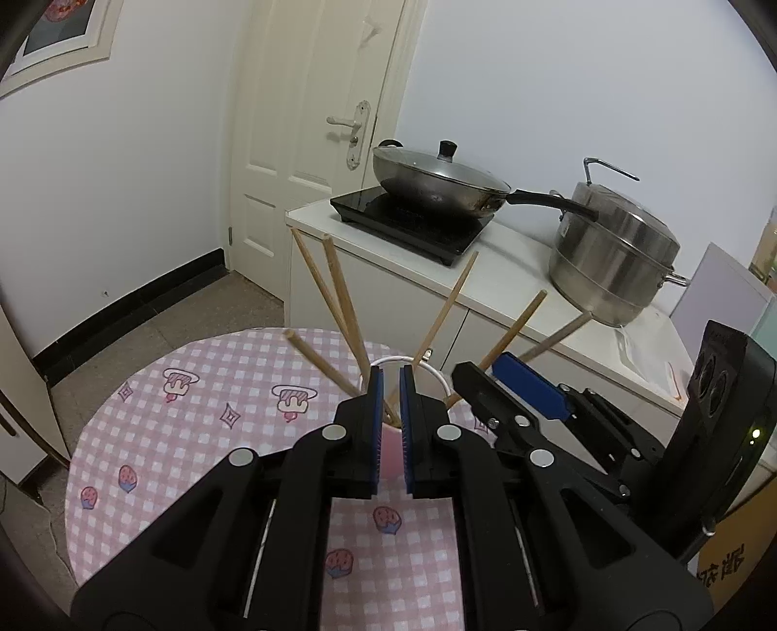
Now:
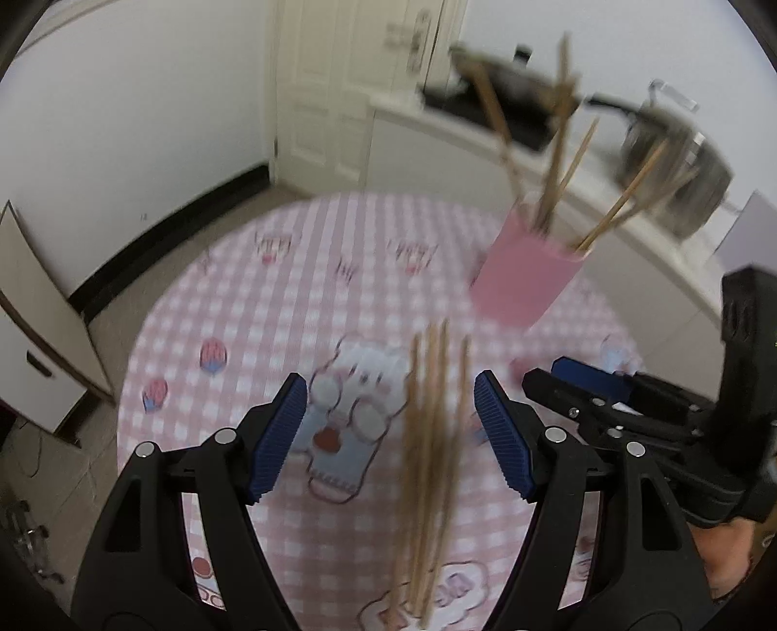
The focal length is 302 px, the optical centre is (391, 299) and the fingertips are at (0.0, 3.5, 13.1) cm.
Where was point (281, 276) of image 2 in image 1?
[179, 416]
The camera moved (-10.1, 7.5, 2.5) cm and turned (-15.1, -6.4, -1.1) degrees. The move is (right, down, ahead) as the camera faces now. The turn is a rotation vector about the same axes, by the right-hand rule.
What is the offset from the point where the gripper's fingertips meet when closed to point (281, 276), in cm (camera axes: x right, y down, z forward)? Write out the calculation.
In image 1: (179, 416)
Lens distortion: too large to triangulate
Estimated depth ≈ 28.1 cm
Right of the camera ≈ -10.7 cm
Down from the camera ≈ -2.2 cm
From the fingertips = (right, down, depth) - fingertips = (-10.7, -2.2, 28.1) - (0.0, 3.5, 13.1) = (-10.7, -5.7, 15.0) cm
Would closing now pinch that exact spot? no
